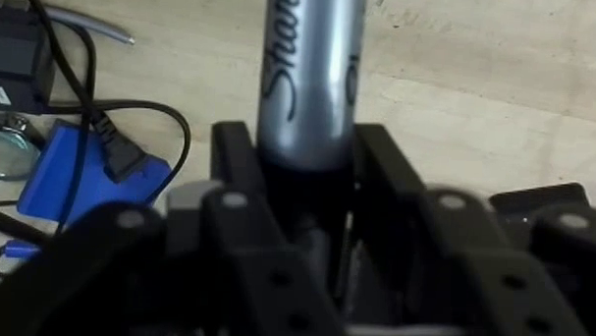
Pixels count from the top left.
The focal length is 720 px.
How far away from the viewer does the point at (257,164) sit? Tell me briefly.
That's 156 millimeters.
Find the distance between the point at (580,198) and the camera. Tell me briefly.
I'd say 493 millimeters.
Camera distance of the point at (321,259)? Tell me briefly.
That's 158 millimeters.
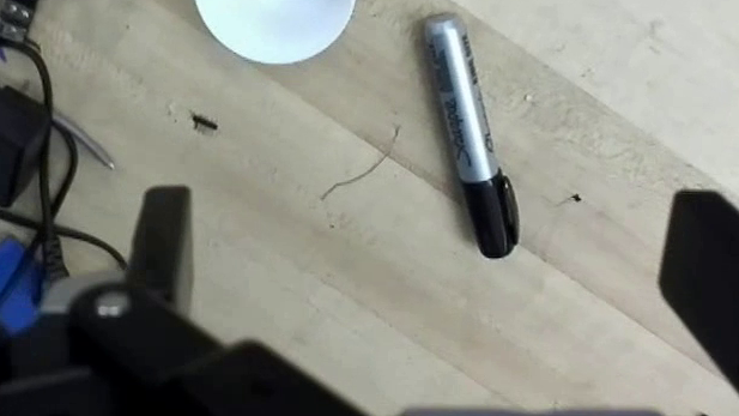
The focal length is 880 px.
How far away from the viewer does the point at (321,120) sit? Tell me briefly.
That's 493 millimeters.
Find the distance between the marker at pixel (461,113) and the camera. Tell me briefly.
I'd say 462 millimeters.
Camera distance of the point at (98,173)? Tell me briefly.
That's 519 millimeters.
